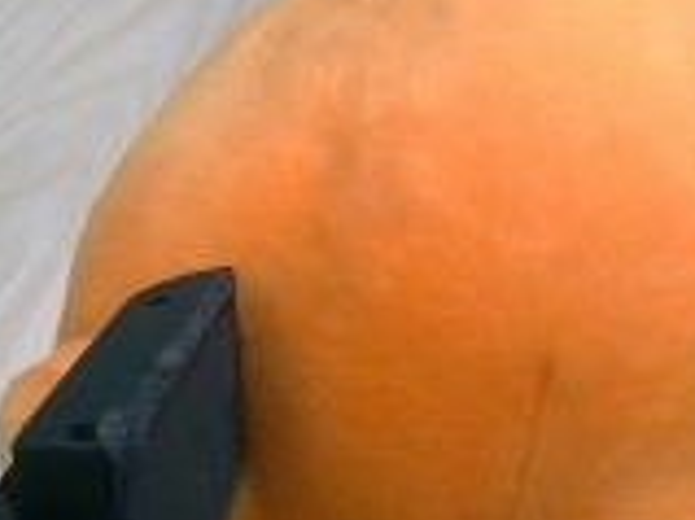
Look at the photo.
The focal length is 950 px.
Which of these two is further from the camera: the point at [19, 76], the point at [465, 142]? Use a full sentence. Of the point at [19, 76] and the point at [465, 142], the one with the larger depth is the point at [19, 76].
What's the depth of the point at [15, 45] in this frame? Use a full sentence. Relative to the camera, the point at [15, 45] sits at a depth of 27.9 cm.
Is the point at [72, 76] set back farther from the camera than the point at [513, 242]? yes
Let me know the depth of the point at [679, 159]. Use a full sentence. From the look of it, the point at [679, 159] is 9.3 cm from the camera.
